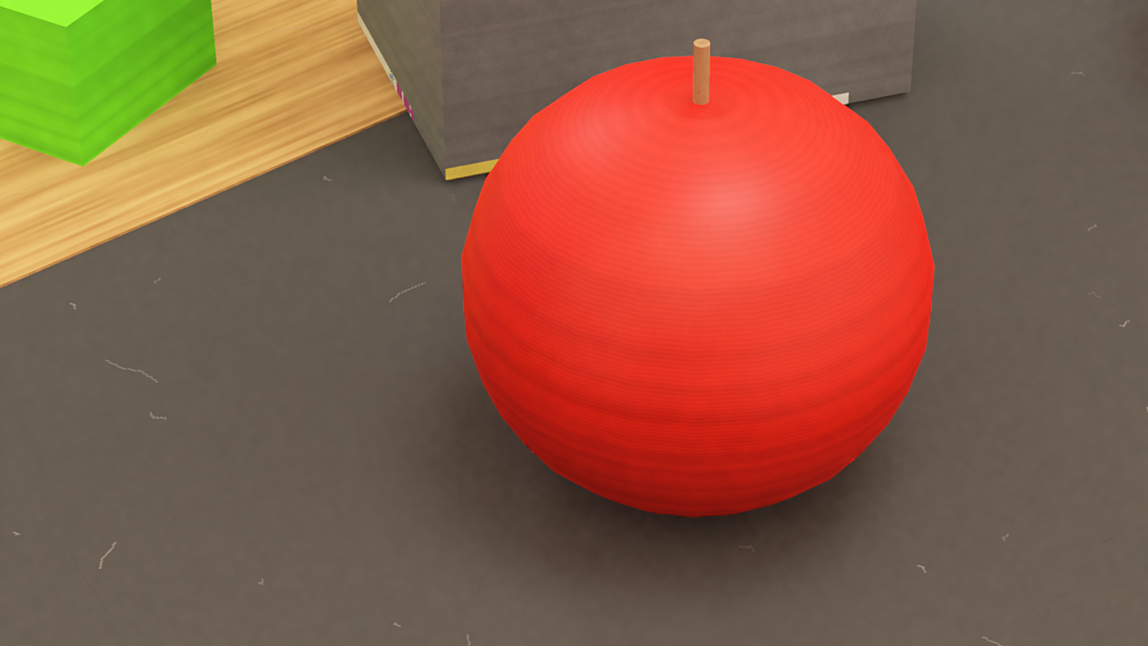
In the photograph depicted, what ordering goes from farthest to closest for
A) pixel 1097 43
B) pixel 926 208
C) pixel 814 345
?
pixel 1097 43 → pixel 926 208 → pixel 814 345

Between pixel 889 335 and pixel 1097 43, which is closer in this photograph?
pixel 889 335

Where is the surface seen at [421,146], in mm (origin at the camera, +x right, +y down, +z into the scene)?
(-29, -34, 580)

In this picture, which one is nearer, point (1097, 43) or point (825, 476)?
point (825, 476)

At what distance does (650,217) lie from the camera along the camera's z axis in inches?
17.63

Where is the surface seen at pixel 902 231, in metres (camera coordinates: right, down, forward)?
(0.050, -0.014, 0.463)

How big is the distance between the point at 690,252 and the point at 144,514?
0.349 feet

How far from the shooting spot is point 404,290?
541 mm

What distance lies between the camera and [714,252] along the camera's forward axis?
44.6cm

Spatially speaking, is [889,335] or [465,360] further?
[465,360]

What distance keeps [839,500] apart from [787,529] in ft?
0.038

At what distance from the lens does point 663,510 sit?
0.473m

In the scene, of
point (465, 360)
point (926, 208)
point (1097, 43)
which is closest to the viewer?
point (465, 360)

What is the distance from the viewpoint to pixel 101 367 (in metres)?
0.523

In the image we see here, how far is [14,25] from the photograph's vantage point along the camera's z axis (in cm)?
56.2

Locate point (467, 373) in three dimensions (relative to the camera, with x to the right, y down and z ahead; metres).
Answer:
(-0.018, 0.009, 0.521)

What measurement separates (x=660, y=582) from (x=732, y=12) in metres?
0.135

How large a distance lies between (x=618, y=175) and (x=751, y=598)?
72 millimetres

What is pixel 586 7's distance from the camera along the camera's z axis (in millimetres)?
556

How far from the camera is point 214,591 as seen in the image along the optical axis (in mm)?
476

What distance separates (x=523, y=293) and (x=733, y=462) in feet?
0.134

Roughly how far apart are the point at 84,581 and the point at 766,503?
10.8cm

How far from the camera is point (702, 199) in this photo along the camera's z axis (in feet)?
1.471
